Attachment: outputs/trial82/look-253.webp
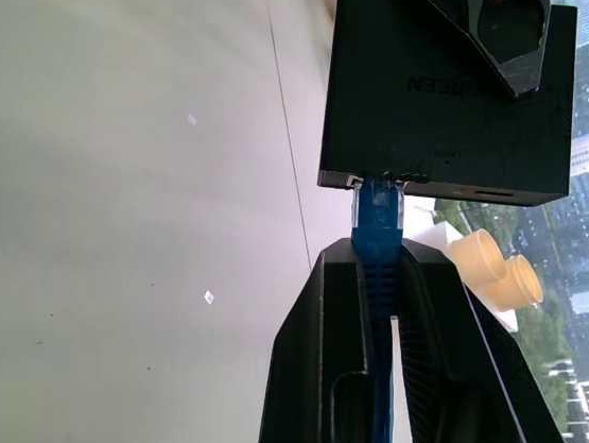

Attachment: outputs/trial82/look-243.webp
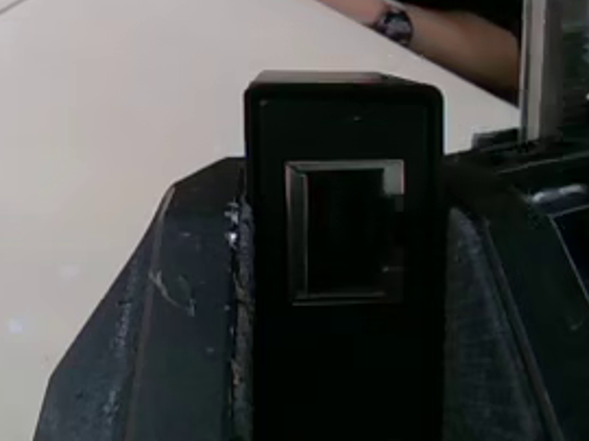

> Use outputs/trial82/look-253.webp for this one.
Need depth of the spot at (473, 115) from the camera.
0.097 m.
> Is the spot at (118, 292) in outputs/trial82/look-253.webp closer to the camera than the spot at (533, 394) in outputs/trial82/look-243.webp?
No.
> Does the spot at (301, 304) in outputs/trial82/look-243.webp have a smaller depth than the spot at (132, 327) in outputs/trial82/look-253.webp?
Yes.
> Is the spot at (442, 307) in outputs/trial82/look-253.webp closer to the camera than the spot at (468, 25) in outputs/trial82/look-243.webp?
Yes.
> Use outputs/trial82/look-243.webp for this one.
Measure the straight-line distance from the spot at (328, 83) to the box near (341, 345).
0.026 m.
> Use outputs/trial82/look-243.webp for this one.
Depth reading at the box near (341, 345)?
0.086 m.
